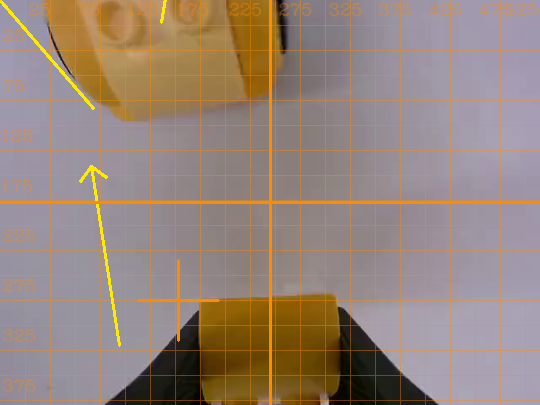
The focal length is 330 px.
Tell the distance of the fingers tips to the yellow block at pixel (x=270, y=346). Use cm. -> 2.1
